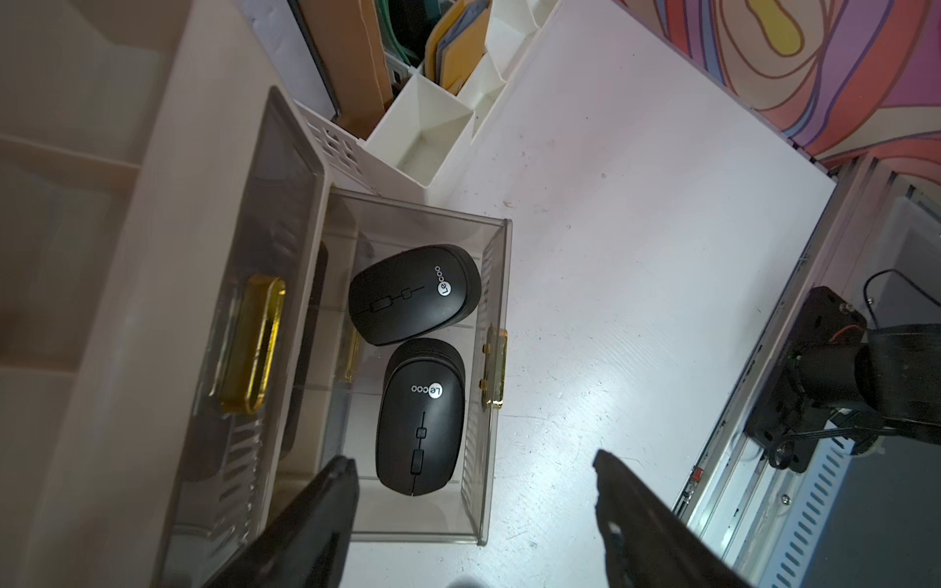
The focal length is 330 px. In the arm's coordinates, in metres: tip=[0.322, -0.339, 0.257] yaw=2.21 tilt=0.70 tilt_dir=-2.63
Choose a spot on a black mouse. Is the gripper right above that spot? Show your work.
Black mouse: at (423, 390)
Going straight down, the gripper lands at: (450, 413)
Offset right in the image ≈ -0.019 m
Offset up in the image ≈ 0.014 m
Image right, in the arm's axes = (cos(yaw), sin(yaw)) = (cos(2.21), sin(2.21)) = (-0.597, 0.803)
Image up, in the arm's axes = (-sin(yaw), cos(yaw)) = (-0.803, -0.597)
Move = offset right * image right + offset up * image up = -0.019 * (-0.597, 0.803) + 0.014 * (-0.803, -0.597) = (0.000, -0.024) m
Target = tip + move = (0.322, -0.339) + (0.000, -0.024) = (0.322, -0.363) m
Length of the move = sqrt(0.000^2 + (-0.024)^2) = 0.024 m
Lined up (within 0.02 m)? 0.024 >= 0.02, so no
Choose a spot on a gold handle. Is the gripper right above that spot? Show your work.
Gold handle: at (262, 301)
Going straight down, the gripper lands at: (450, 413)
Offset right in the image ≈ -0.081 m
Offset up in the image ≈ 0.052 m
Image right, in the arm's axes = (cos(yaw), sin(yaw)) = (cos(2.21), sin(2.21)) = (-0.597, 0.803)
Image up, in the arm's axes = (-sin(yaw), cos(yaw)) = (-0.803, -0.597)
Move = offset right * image right + offset up * image up = -0.081 * (-0.597, 0.803) + 0.052 * (-0.803, -0.597) = (0.007, -0.096) m
Target = tip + move = (0.322, -0.339) + (0.007, -0.096) = (0.329, -0.435) m
Length of the move = sqrt(0.007^2 + (-0.096)^2) = 0.096 m
Lined up (within 0.02 m)? 0.096 >= 0.02, so no
